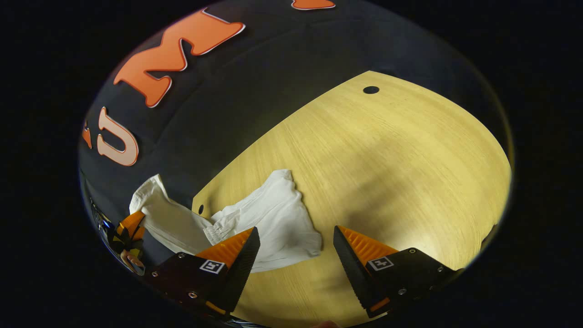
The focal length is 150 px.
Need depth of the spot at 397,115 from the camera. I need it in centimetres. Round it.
Close to 26 centimetres.

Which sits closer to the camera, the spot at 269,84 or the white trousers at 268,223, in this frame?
It looks like the white trousers at 268,223 is nearer.

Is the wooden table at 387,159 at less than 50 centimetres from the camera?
Yes

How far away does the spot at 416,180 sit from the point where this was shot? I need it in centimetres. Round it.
I'd estimate 18 centimetres.

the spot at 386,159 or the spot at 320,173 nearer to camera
That's the spot at 386,159.

